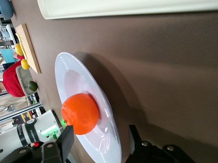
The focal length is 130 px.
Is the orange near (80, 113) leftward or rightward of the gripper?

Left.

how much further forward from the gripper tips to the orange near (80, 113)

1.9 inches.

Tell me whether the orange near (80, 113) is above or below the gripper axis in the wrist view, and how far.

0.1 inches up.

